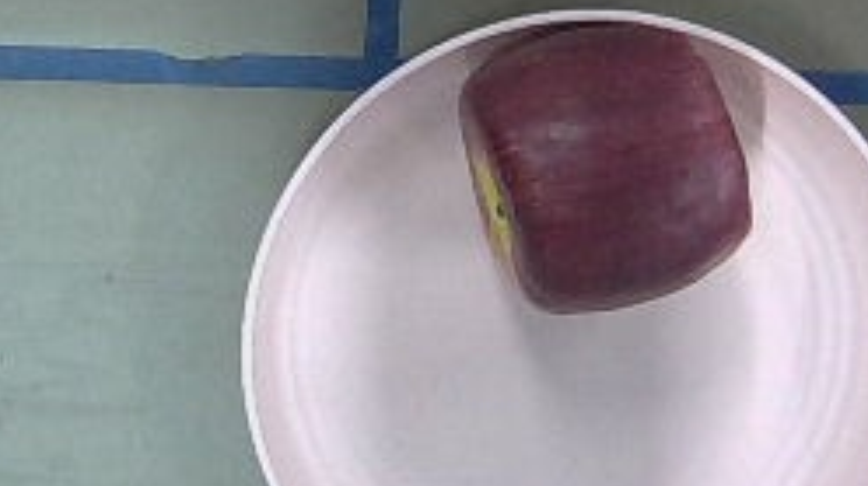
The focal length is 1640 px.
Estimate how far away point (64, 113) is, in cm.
48.5
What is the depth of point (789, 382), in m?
0.49
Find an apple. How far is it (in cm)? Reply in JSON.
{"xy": [596, 131], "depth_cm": 41.4}
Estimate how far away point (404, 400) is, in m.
0.49
